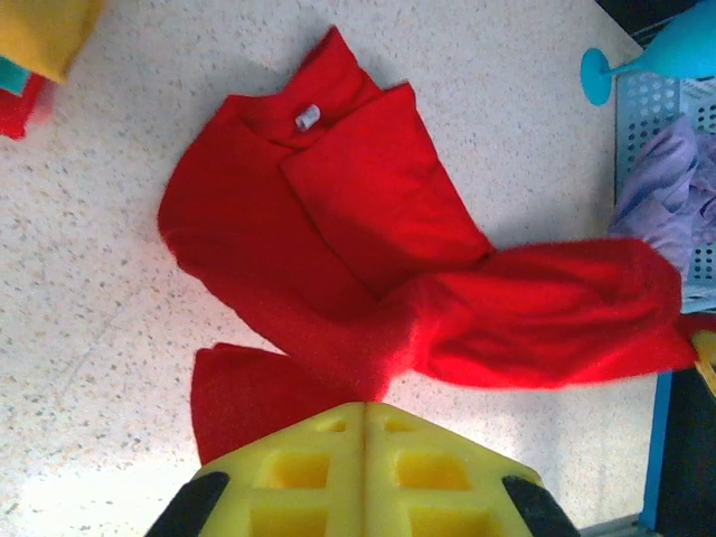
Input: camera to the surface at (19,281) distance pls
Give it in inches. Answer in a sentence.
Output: Looking through the camera, the surface at (19,281) is about 9.8 inches away.
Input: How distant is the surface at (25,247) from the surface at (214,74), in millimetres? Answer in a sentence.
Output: Going straight from the surface at (214,74) to the surface at (25,247) covers 165 millimetres.
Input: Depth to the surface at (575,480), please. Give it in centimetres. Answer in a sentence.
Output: From the viewpoint of this photo, the surface at (575,480) is 57.9 centimetres away.
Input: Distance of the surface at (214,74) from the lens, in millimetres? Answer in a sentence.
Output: The surface at (214,74) has a depth from the camera of 306 millimetres.
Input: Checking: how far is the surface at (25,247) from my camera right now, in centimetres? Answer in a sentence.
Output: From the viewpoint of this photo, the surface at (25,247) is 25.1 centimetres away.
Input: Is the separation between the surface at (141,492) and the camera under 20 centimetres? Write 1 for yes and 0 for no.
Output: 0
